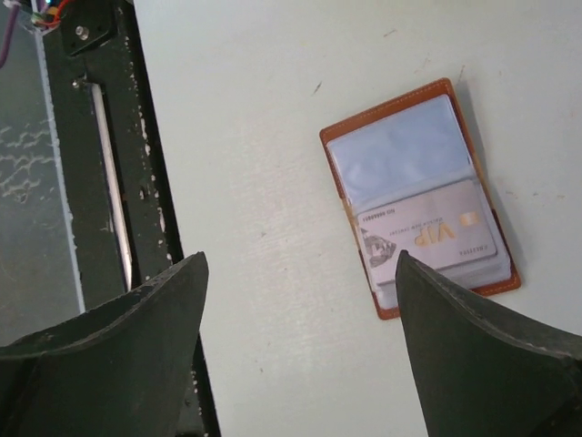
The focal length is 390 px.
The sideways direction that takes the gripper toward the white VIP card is right.
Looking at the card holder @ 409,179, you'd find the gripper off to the left in this shot.
